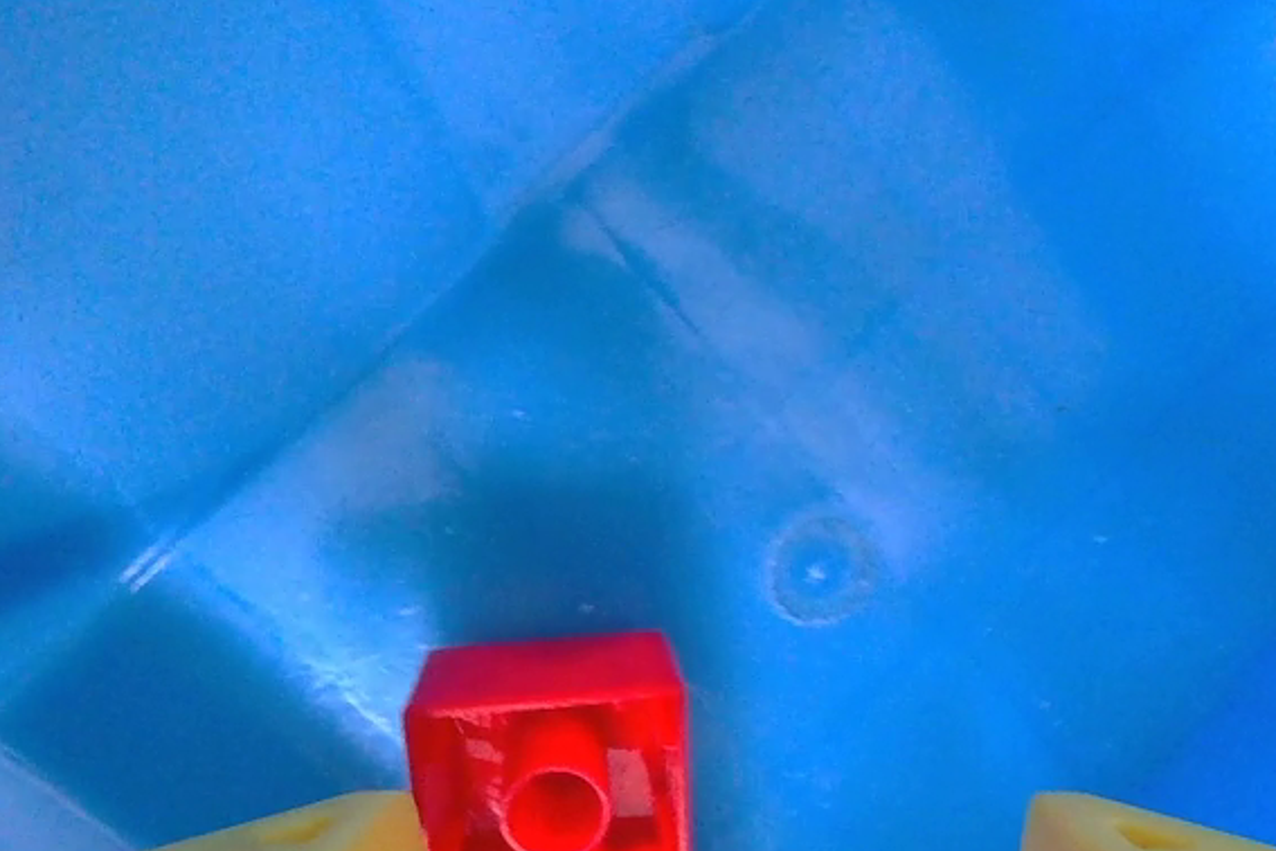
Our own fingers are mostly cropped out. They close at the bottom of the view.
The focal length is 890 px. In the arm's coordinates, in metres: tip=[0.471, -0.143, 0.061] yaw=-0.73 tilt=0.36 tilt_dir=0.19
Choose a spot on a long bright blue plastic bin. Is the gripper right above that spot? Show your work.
Long bright blue plastic bin: at (914, 341)
Where the gripper would land: (698, 790)
Gap right in the image ≈ 0.036 m
Gap up in the image ≈ 0.053 m
Image right, in the arm's axes = (cos(yaw), sin(yaw)) = (cos(-0.73), sin(-0.73)) = (0.745, -0.667)
Image up, in the arm's axes = (-sin(yaw), cos(yaw)) = (0.667, 0.745)
Move = gap right × image right + gap up × image up = 0.036 × (0.745, -0.667) + 0.053 × (0.667, 0.745) = (0.062, 0.015) m
Goal = tip + move = (0.471, -0.143) + (0.062, 0.015) = (0.533, -0.128) m
Length of the move = √(0.062² + 0.015²) = 0.064 m
Lined up (within 0.02 m)? 0.064 ≥ 0.02, so no
